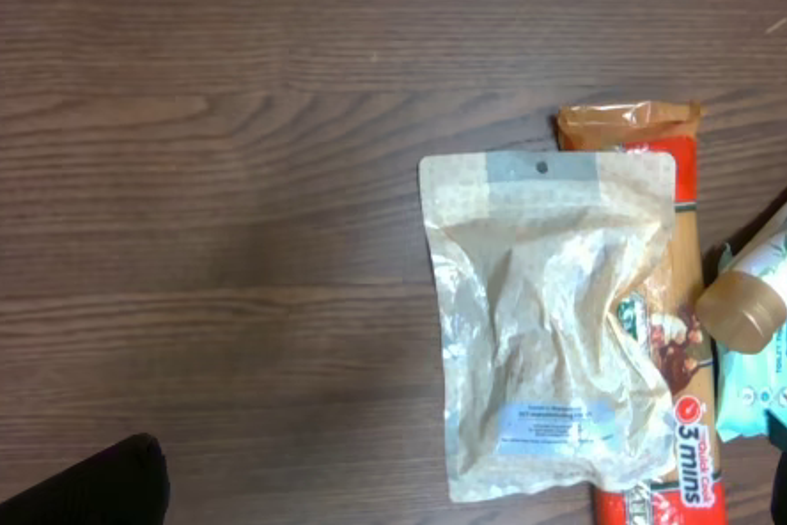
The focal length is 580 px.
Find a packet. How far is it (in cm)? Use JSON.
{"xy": [548, 224], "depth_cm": 35.5}
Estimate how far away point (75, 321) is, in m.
0.36
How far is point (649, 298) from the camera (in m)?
0.36
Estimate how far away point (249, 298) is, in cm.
37.0
